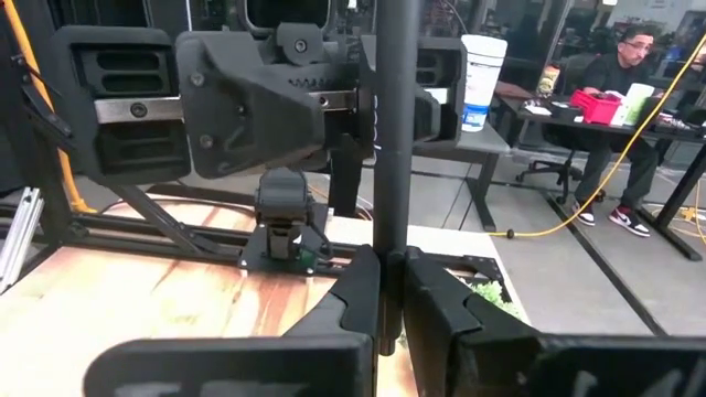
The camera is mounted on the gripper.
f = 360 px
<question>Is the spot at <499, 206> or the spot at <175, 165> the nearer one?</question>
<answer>The spot at <175, 165>.</answer>
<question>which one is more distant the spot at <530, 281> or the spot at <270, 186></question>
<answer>The spot at <530, 281>.</answer>
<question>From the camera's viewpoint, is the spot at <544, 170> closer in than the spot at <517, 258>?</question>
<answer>No.</answer>
